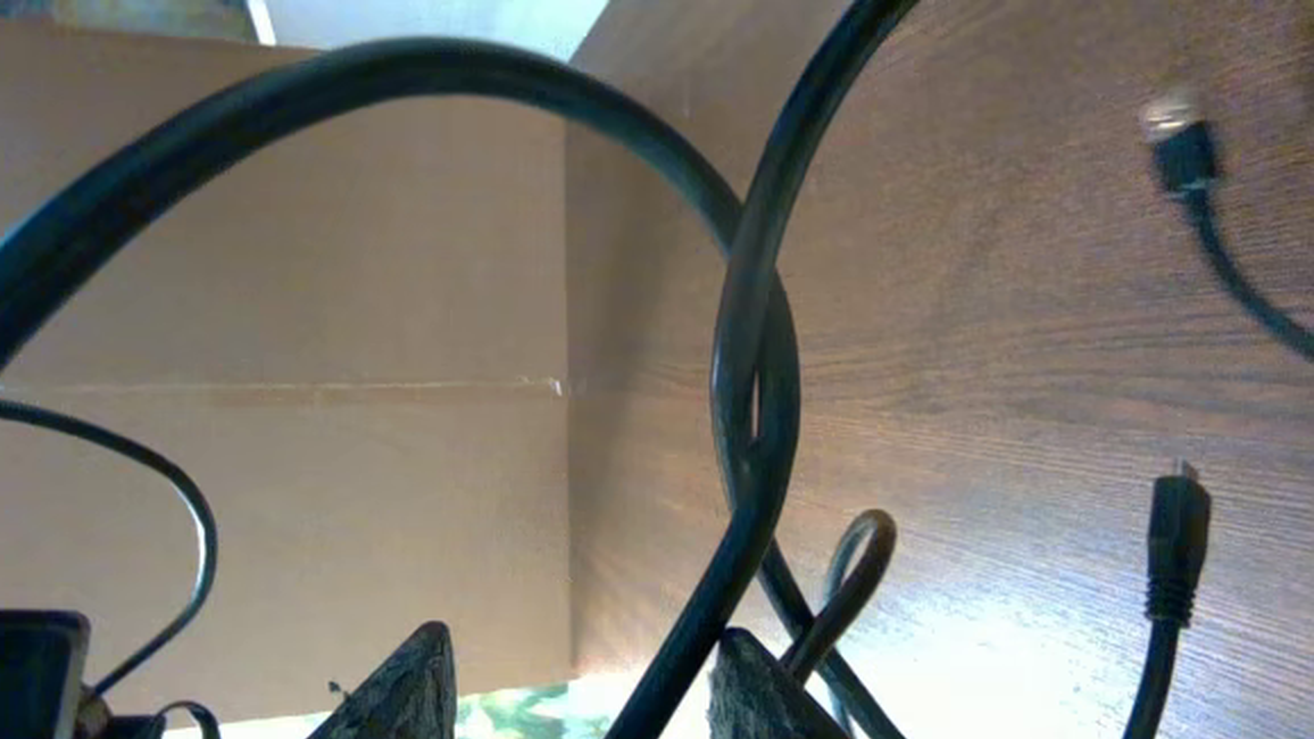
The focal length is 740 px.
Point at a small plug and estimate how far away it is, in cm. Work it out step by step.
Pixel: (1181, 496)
Edge pixels: (1168, 620), (1186, 464)
Apparent size = √((1186 - 1168)² + (620 - 464)²) = 157 px
Physical size ≈ 5.4 cm
Distance from the camera = focal length × physical size / apparent size = 740 × 5.4 / 157 = 25.5 cm
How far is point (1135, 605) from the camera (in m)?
0.264
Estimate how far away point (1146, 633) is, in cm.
26.0
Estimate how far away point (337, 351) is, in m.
0.893
